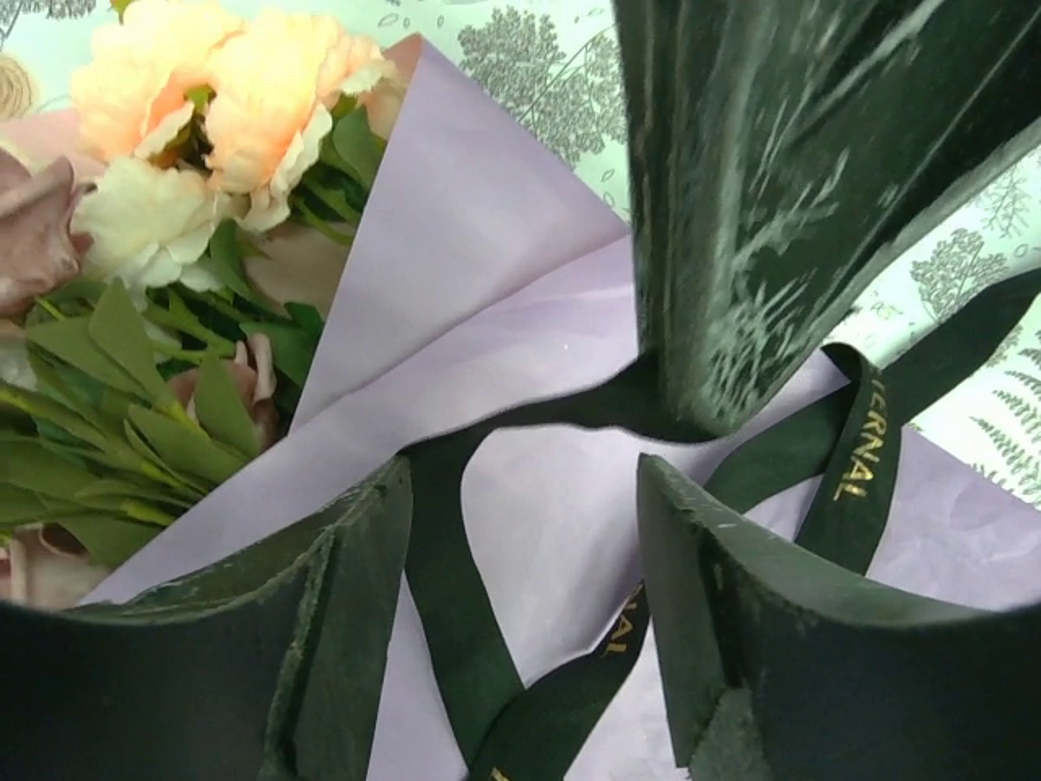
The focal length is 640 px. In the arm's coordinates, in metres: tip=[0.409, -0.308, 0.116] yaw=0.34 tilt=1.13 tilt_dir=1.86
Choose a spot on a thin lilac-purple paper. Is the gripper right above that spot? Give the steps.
Thin lilac-purple paper: at (547, 492)
Spot straight below the gripper: (507, 500)
Offset right in the image: about 0.014 m
Offset up in the image: about 0.004 m
Image right, in the arm's axes = (cos(yaw), sin(yaw)) = (cos(0.34), sin(0.34)) = (0.943, 0.333)
Image up, in the arm's axes = (-sin(yaw), cos(yaw)) = (-0.333, 0.943)
Move = offset right * image right + offset up * image up = 0.014 * (0.943, 0.333) + 0.004 * (-0.333, 0.943) = (0.012, 0.008) m
Goal = tip + move = (0.409, -0.308) + (0.012, 0.008) = (0.421, -0.300) m
Distance to move = sqrt(0.012^2 + 0.008^2) = 0.014 m
Lined up (within 0.02 m)? 0.014 < 0.02, so yes
